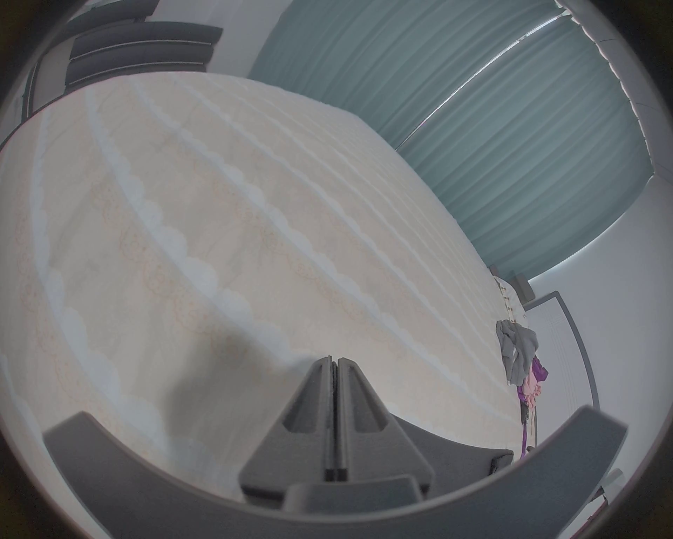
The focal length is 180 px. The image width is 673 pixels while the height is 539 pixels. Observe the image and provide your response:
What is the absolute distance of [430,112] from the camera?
920 mm

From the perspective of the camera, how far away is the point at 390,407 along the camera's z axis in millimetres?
121

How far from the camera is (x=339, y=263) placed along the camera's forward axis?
0.17 meters

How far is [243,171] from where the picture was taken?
0.15 metres

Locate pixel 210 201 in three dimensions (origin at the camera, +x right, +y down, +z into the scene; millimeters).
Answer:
(-92, -50, 113)

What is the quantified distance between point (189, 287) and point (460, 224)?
168.1 centimetres

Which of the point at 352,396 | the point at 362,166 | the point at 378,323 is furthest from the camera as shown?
the point at 362,166

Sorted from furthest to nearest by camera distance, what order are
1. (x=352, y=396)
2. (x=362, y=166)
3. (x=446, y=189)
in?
(x=446, y=189)
(x=362, y=166)
(x=352, y=396)

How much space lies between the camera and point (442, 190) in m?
1.21

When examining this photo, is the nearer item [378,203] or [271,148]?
[271,148]

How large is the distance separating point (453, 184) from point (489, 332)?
120.6 centimetres

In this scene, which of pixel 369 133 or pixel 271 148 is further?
pixel 369 133

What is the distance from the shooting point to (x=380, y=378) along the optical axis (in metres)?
0.13

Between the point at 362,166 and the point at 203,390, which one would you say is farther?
the point at 362,166

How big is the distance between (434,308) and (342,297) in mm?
168

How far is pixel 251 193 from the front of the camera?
0.14 metres

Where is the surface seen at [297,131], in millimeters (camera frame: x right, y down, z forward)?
(-65, -234, 257)

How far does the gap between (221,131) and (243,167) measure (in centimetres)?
7.1

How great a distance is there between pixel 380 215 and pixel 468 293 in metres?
0.33

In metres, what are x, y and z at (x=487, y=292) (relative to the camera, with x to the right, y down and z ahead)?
(0.632, 0.093, 0.616)

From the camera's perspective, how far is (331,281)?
5.86 inches

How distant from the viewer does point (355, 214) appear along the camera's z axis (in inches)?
8.81

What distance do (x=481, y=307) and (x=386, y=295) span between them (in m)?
0.45
